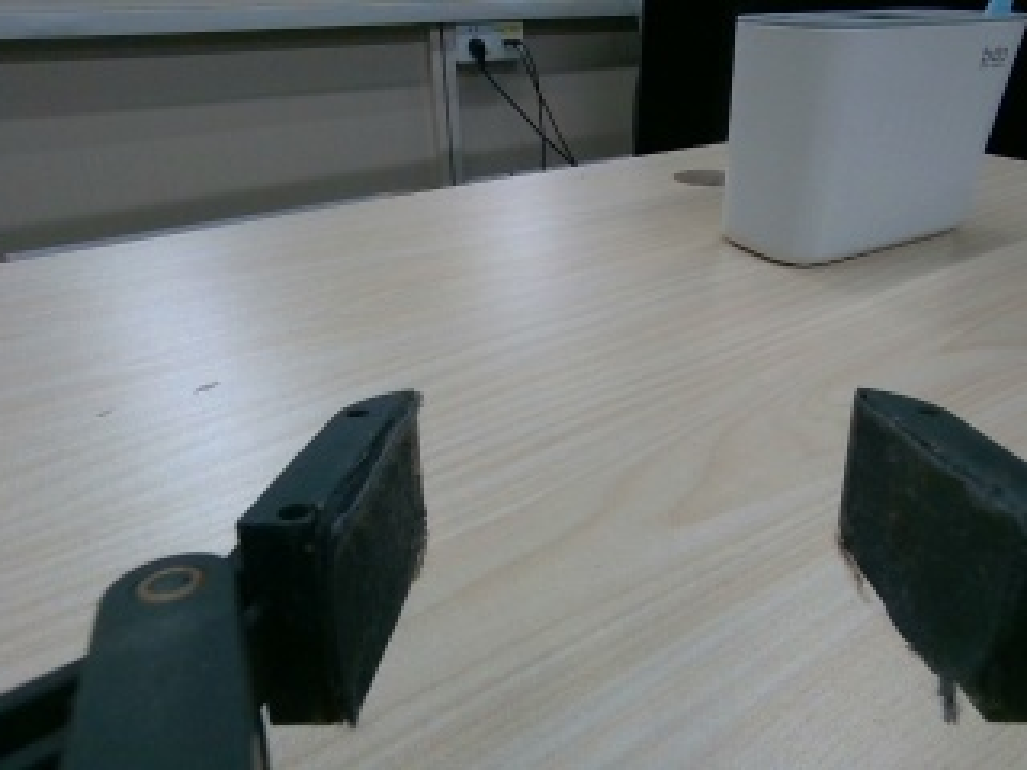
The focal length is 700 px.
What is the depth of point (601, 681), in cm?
15.0
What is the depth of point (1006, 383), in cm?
25.7
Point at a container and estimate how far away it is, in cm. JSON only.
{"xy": [868, 129], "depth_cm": 32.1}
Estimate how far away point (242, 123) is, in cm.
135.0
